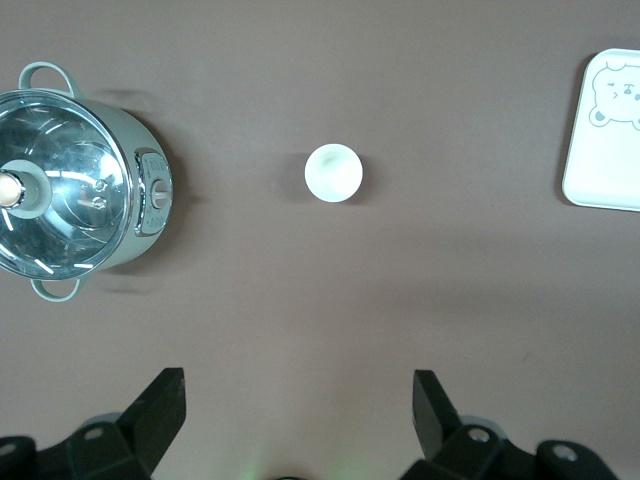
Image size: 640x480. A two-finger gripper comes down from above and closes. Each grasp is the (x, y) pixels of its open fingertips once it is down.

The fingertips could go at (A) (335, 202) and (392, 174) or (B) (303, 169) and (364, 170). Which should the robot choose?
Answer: B

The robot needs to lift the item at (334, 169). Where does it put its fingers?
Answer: [[333, 142], [333, 204]]

